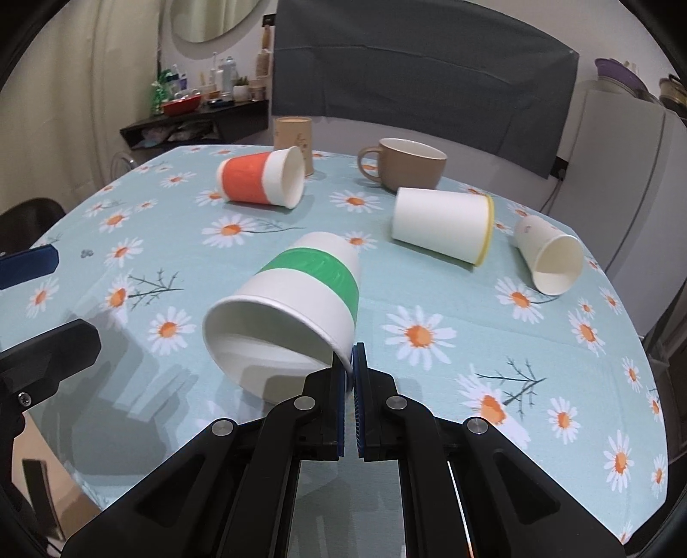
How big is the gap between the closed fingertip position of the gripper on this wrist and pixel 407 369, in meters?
0.054

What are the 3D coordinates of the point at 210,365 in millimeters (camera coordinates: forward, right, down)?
(145, -82, 50)

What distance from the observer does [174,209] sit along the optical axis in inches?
10.93

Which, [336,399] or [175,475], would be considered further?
[336,399]

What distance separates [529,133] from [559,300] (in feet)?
2.823

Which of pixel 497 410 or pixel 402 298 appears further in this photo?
pixel 402 298

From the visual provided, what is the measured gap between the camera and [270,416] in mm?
69

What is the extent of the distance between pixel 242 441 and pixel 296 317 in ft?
0.154

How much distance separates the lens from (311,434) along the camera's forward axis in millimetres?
68

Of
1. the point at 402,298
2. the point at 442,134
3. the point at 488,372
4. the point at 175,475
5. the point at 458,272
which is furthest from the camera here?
the point at 442,134

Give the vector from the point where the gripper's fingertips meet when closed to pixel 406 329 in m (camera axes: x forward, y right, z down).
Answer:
(0.055, 0.045, -0.006)

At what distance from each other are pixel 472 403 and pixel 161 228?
338 millimetres

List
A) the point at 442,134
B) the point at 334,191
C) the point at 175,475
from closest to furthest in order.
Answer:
the point at 175,475 → the point at 334,191 → the point at 442,134

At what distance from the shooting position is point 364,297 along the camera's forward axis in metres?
0.202

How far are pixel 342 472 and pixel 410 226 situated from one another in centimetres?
20.3

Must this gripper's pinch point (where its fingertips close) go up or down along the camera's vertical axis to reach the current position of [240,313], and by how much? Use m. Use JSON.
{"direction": "up", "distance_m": 0.023}

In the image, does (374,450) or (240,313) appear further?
(240,313)

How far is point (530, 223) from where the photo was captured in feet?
0.842

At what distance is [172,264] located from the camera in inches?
8.14

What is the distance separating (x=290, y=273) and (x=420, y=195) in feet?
0.555

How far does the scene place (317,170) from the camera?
0.397 m

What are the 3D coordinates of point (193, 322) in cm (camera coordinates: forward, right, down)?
(16.6, -10.6, 2.6)

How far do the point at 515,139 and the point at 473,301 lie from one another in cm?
91.7

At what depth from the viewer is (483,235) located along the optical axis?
0.677 feet

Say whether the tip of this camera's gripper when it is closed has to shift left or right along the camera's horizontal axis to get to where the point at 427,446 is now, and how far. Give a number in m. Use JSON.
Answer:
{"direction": "right", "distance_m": 0.021}

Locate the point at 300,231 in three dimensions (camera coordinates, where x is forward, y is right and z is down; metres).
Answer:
(0.260, -0.042, -0.055)

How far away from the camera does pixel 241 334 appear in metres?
0.129
